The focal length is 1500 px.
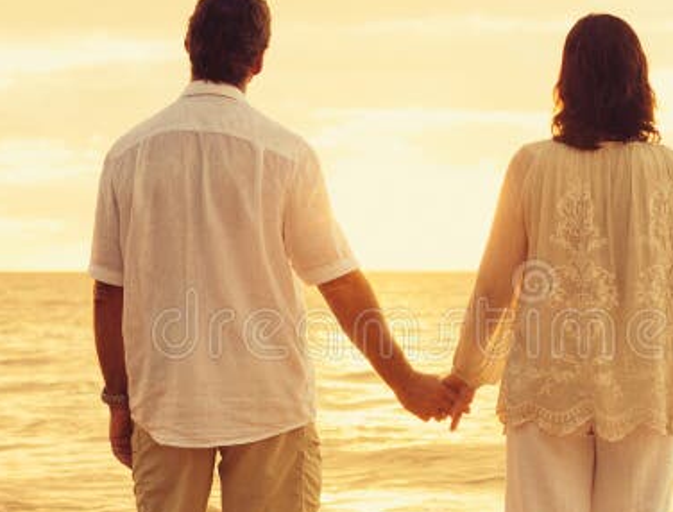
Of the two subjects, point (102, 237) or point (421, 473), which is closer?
point (102, 237)

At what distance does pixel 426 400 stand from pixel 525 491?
55 centimetres

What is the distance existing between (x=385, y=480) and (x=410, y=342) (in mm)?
30730

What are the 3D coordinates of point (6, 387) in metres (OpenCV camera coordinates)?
(-5.29, 2.12, 24.42)

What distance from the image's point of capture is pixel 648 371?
3.75m

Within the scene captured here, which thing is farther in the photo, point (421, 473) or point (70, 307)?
point (70, 307)

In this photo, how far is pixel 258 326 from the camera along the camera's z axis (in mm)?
3799

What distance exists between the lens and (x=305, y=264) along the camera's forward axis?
152 inches

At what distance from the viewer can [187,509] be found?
386 centimetres

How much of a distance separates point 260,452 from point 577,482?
821 millimetres

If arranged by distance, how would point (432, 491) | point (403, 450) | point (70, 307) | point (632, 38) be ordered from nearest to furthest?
point (632, 38) < point (432, 491) < point (403, 450) < point (70, 307)

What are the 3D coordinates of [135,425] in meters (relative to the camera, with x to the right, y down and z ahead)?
(-0.52, 0.44, 3.94)

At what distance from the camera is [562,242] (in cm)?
381

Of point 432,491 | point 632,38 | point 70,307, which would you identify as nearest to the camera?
point 632,38

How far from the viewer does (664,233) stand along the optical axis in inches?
150

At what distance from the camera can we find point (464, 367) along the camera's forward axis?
4.13 meters

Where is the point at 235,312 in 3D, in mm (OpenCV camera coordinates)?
(-252, 141, 3780)

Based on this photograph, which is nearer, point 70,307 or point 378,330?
point 378,330

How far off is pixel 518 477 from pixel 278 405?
654 mm

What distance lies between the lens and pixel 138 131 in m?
3.95

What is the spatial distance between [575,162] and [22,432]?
49.3 feet

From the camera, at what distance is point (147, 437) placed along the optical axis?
390 centimetres

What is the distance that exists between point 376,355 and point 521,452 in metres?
0.48
